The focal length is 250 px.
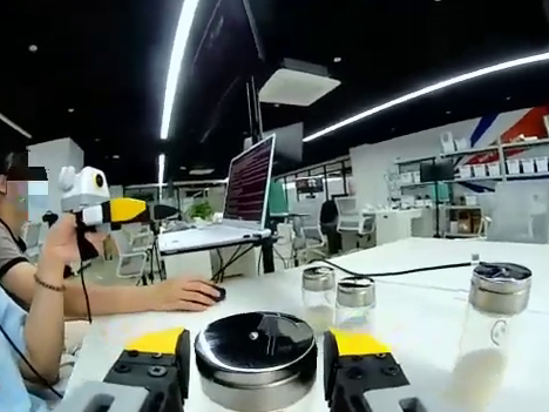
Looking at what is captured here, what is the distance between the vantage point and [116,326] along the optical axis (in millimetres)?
313

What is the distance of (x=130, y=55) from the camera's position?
6.865 ft

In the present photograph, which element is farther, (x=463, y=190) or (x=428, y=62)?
(x=463, y=190)

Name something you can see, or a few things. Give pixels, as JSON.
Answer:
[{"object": "taller jar", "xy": [495, 332]}, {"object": "clear seasoning bottle", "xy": [256, 409]}]

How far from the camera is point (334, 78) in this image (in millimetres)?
2972

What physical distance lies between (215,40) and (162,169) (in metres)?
5.12

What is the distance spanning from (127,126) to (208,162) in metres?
2.07

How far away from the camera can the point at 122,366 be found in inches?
2.37

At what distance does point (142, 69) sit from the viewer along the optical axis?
2.43 metres

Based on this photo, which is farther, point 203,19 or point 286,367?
point 203,19

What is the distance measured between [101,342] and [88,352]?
3.7cm

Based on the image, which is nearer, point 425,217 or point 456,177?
point 425,217

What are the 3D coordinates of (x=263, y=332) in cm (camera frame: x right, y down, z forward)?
(-0.4, 5.7, 10.1)

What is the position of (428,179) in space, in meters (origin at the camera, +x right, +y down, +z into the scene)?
(2.309, -0.431, 3.176)

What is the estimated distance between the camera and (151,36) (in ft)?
6.25

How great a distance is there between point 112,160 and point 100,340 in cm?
608.7

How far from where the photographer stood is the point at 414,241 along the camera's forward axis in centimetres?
93.0

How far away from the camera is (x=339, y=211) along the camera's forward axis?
3.91 m
